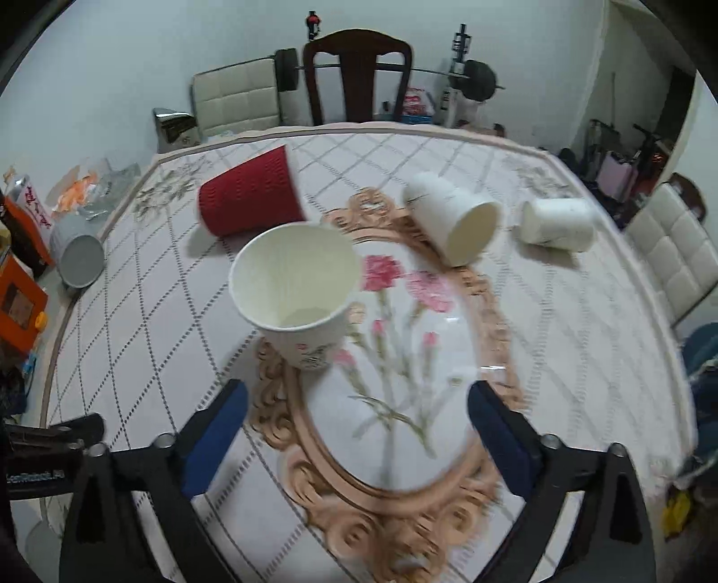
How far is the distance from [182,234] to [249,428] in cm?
24.3

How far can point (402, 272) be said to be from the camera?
9.83 inches

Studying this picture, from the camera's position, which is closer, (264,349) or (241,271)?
(241,271)

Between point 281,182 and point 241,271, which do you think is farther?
point 281,182

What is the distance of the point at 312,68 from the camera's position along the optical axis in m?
0.713

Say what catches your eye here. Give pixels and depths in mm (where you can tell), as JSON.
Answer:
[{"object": "chair", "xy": [357, 76], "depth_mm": 776}, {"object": "white paper cup", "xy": [296, 292]}, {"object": "grey ribbed cup", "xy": [79, 254]}, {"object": "red ribbed cup", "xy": [251, 200], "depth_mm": 228}, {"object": "ornate oval floral panel", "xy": [404, 359], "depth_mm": 205}]

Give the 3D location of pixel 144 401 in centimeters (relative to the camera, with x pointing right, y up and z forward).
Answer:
(-18.1, -8.3, 17.5)

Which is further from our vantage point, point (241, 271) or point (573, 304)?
point (573, 304)

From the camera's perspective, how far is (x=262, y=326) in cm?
12.5

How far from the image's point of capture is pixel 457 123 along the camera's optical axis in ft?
5.411

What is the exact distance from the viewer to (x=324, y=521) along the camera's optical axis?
0.458 feet

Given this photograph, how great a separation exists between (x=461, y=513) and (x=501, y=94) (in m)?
2.645

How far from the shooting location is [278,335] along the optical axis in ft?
0.438

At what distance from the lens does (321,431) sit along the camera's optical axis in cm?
17.5

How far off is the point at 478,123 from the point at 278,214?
1.951m

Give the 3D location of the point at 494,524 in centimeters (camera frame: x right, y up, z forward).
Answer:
(9.9, -15.8, 13.2)

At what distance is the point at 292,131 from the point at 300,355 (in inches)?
17.51

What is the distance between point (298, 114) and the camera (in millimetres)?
1711
